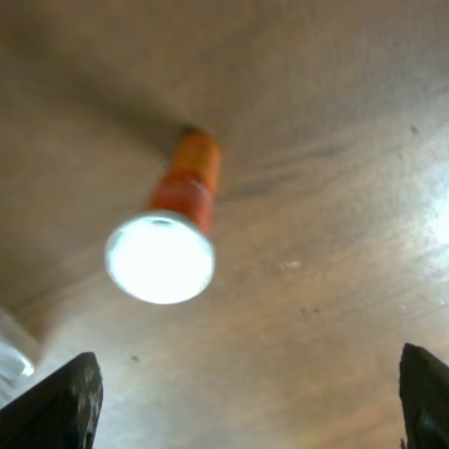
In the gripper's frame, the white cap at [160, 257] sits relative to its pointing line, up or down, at 0.4 centimetres up.
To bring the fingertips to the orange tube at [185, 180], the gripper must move 2.3 centimetres to the left, 1.3 centimetres up and 10.5 centimetres forward.
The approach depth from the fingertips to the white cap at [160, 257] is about 4.8 centimetres.
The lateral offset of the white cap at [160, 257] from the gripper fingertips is 2.5 centimetres to the left.
